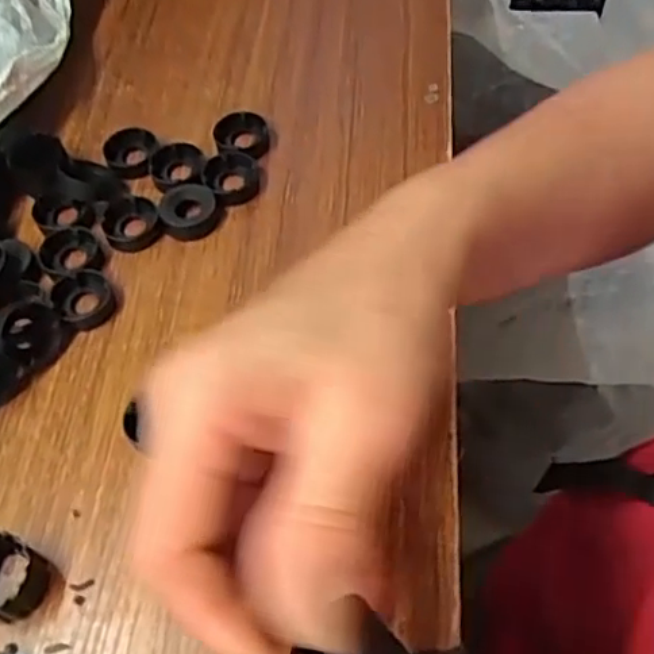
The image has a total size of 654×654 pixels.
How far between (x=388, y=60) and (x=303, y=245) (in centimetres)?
15.1

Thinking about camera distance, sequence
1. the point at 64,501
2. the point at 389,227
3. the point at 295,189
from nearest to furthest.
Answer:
1. the point at 389,227
2. the point at 64,501
3. the point at 295,189

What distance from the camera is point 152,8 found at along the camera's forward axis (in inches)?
20.50

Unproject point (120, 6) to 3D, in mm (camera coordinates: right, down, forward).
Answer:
(-138, -215, 524)

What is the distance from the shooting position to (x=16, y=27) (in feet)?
1.450

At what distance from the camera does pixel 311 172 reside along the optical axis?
427 mm

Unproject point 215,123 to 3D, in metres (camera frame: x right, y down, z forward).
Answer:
(-0.064, -0.116, 0.447)

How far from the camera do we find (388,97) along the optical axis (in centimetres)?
45.8

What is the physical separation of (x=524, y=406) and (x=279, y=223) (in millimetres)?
471

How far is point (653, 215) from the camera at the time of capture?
33.1 centimetres

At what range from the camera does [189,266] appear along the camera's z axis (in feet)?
1.312

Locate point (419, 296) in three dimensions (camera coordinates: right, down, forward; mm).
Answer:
(26, -9, 220)

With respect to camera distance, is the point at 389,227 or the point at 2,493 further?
the point at 2,493

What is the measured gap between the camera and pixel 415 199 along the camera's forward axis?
0.815ft

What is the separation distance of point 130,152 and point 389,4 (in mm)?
200

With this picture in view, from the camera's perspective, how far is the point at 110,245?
16.01 inches

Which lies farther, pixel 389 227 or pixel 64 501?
pixel 64 501

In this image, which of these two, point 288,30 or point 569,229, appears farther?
point 288,30

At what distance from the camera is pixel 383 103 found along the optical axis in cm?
45.5

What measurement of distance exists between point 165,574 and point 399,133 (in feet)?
1.029

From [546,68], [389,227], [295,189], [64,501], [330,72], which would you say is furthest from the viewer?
[546,68]

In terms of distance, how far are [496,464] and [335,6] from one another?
0.537 metres
